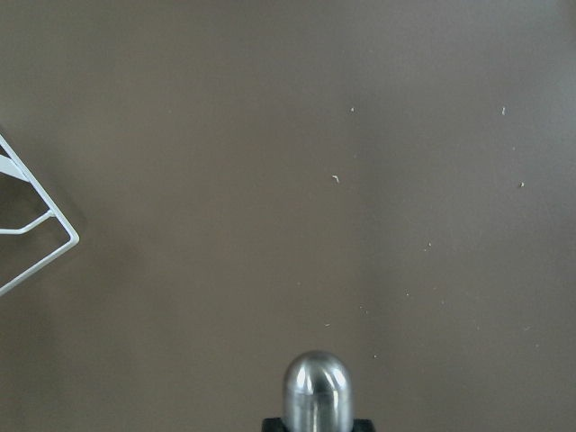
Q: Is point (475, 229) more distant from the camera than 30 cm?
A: yes
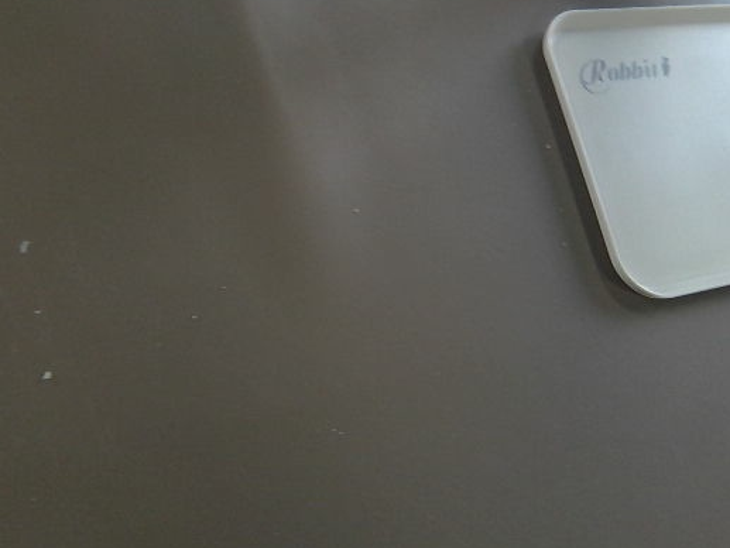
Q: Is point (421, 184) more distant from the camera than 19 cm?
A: yes
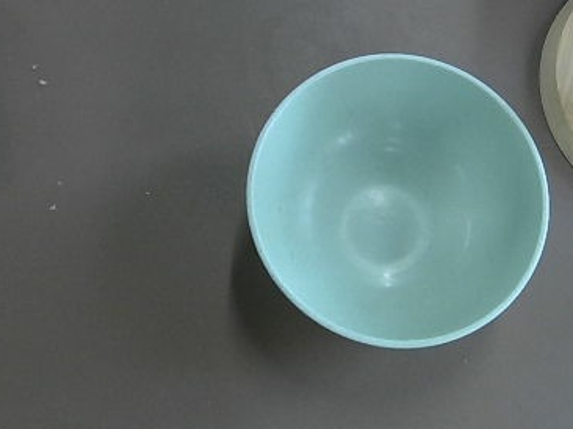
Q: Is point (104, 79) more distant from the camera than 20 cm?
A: yes
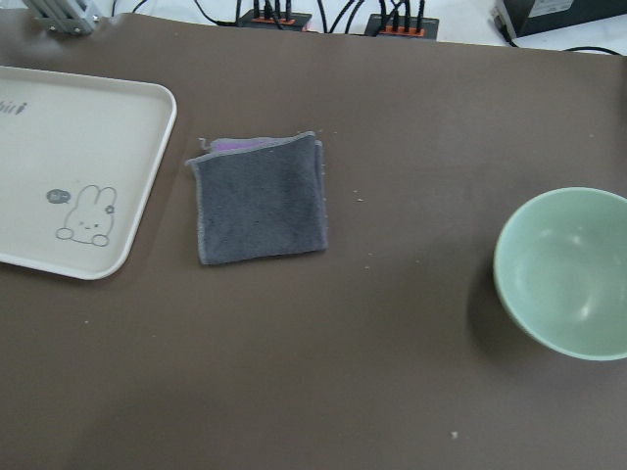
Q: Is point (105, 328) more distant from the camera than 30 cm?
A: yes
